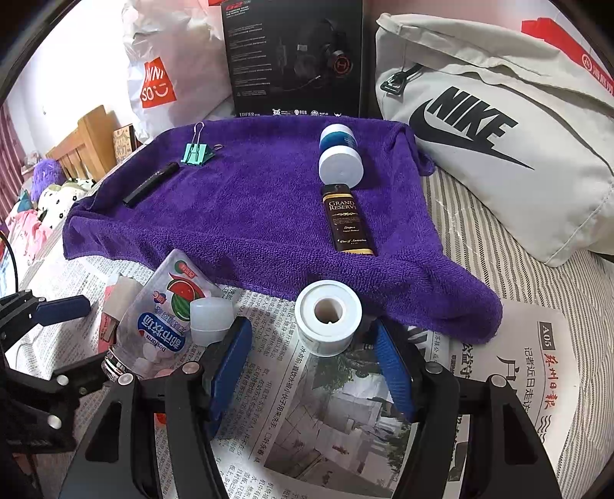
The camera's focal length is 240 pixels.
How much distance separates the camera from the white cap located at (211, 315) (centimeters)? 10.5cm
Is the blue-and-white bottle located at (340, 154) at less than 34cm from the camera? yes
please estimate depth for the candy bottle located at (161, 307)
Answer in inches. 3.8in
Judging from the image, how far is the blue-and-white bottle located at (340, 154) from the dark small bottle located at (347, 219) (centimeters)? 5.5cm
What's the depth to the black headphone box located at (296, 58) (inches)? 9.2in
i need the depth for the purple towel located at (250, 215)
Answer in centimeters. 17.4cm
